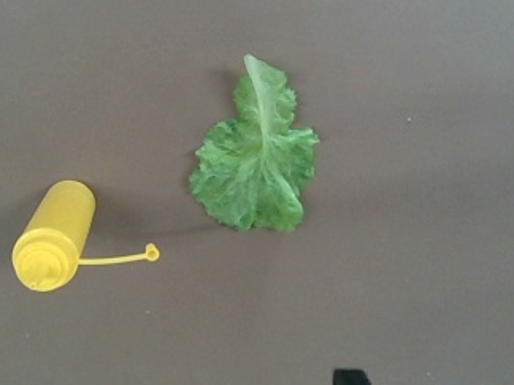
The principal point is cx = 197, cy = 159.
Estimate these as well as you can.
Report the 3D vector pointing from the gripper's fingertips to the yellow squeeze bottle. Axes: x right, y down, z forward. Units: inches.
[-3.6, 0.0, 10.4]

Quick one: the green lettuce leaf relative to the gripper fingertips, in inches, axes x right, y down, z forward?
[2.5, -2.0, 15.9]

